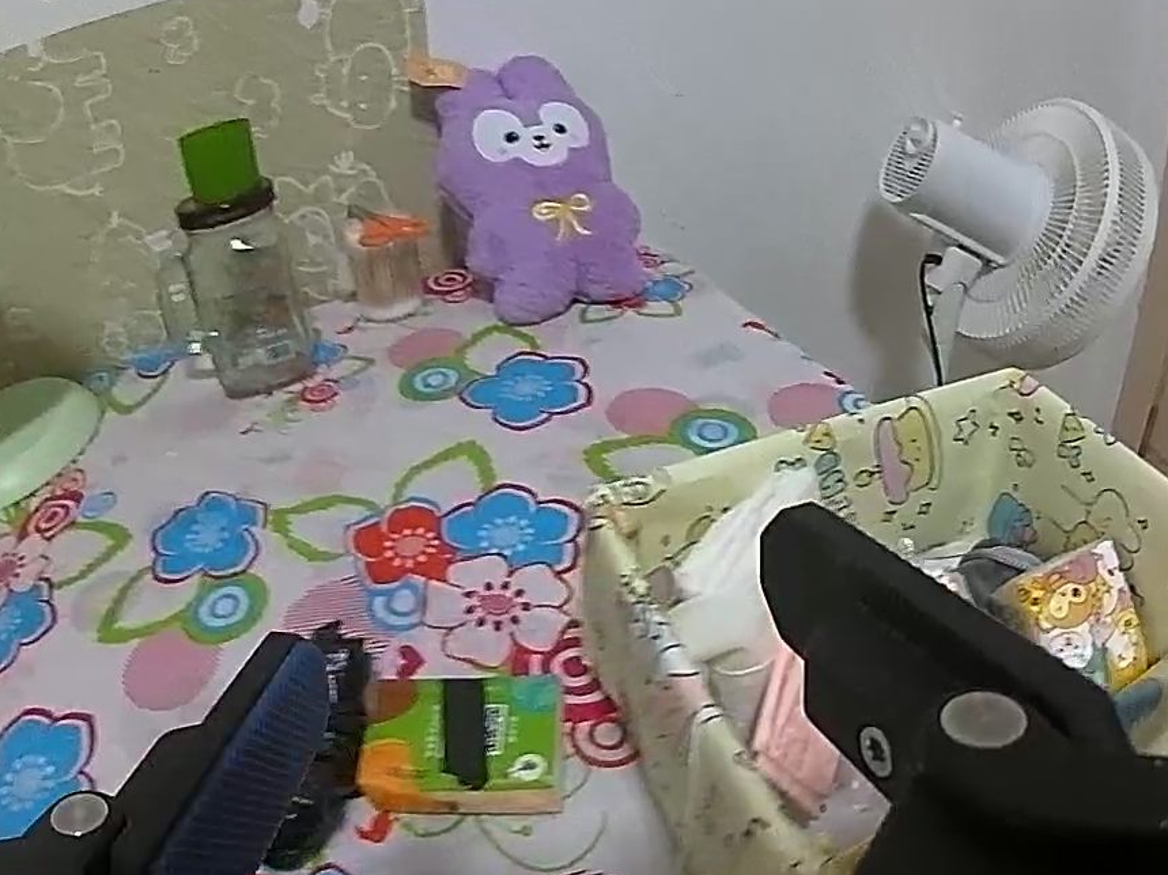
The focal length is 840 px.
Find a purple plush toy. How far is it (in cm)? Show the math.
Pixel: (520, 162)
Opposite edges: (466, 215), (608, 161)
Size in pixels = √((608 - 466)² + (215 - 161)²) = 152 px
True size ≈ 11.7 cm
Depth = focal length × true size / size in pixels = 840 × 11.7 / 152 = 64.7 cm
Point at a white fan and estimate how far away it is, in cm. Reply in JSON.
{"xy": [1040, 211], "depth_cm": 72.6}
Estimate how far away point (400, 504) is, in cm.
44.0
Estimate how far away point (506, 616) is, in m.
0.366
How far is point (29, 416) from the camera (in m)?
0.512
